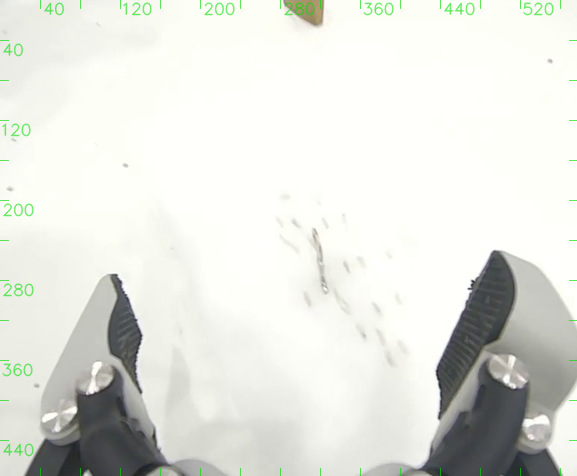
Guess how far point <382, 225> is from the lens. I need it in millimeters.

226 mm

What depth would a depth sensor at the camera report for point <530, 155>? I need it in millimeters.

247 mm

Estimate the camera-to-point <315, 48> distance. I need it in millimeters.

299 mm

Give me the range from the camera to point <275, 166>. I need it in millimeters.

248 mm

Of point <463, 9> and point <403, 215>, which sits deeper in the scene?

Point <463, 9>

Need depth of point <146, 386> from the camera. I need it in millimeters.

189 mm

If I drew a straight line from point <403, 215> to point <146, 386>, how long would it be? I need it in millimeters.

182 mm

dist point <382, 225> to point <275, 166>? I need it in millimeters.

82 mm

